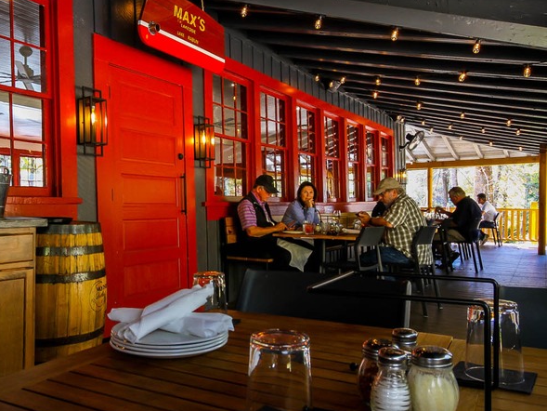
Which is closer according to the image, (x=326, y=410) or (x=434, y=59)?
(x=326, y=410)

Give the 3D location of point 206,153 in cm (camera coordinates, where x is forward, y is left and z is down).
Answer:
(541, 74, -57)

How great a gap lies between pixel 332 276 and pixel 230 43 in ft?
17.3

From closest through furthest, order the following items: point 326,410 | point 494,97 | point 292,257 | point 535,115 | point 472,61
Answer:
point 326,410, point 292,257, point 472,61, point 494,97, point 535,115

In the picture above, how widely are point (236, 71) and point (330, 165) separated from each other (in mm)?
3443

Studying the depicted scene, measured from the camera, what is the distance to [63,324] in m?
2.77

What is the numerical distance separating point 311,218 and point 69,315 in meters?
4.19

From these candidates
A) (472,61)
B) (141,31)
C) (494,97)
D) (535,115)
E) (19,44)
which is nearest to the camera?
(19,44)

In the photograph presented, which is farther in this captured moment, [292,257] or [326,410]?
[292,257]

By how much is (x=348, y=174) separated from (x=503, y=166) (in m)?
16.9

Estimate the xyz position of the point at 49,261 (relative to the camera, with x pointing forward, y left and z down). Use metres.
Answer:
(2.77, 1.28, 0.32)

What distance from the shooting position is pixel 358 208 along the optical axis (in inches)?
395

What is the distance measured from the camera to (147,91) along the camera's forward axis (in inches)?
182

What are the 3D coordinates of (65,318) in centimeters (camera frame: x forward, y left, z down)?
(278, 119, 64)

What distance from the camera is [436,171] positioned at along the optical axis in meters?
23.5

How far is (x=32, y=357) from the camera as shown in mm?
2674

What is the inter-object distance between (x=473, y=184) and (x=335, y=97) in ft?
56.6

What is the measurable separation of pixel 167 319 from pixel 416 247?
4.36 meters

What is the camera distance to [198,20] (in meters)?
4.84

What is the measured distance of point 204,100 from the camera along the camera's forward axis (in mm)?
5503

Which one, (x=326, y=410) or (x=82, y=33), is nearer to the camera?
(x=326, y=410)

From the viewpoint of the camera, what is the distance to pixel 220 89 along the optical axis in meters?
5.91

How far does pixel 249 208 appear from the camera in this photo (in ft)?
18.1
